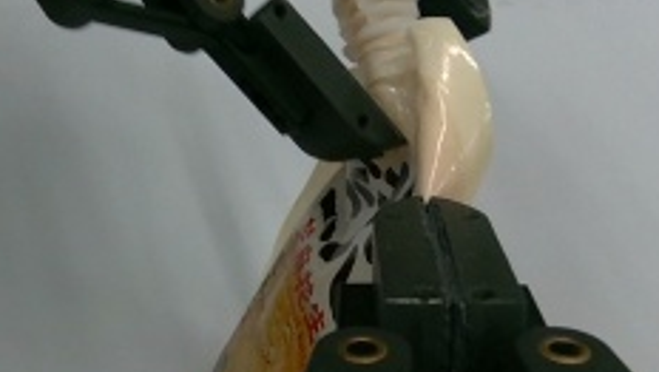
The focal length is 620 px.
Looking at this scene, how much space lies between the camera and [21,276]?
0.247 m

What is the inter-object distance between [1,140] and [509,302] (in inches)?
10.76

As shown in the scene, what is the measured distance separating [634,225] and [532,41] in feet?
0.424

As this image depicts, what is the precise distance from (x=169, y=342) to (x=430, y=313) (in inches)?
7.13

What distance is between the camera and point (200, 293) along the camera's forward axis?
0.811 ft

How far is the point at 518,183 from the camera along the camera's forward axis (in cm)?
29.2

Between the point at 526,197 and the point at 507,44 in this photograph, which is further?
the point at 507,44

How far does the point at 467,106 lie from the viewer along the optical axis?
0.106 metres

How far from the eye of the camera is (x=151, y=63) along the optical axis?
32.2cm

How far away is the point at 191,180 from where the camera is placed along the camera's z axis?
0.280 metres

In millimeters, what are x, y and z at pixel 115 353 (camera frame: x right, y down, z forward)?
(-79, 62, 231)

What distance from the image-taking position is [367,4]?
0.384 feet

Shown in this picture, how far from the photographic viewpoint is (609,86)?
33.7 cm

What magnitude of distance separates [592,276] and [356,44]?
193 mm

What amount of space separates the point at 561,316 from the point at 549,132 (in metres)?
0.105

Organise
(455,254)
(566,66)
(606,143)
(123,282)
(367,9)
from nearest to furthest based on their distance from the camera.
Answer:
(455,254) → (367,9) → (123,282) → (606,143) → (566,66)

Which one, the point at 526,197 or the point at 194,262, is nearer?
the point at 194,262

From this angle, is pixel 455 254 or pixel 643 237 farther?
pixel 643 237

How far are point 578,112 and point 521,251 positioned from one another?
0.100m

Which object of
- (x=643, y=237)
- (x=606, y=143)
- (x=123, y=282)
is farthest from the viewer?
(x=606, y=143)

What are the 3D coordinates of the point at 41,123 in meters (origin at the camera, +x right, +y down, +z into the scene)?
(-0.132, -0.028, 0.294)

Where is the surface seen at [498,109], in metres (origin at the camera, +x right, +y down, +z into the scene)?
(0.089, -0.040, 0.321)

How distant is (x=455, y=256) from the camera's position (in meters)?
0.083
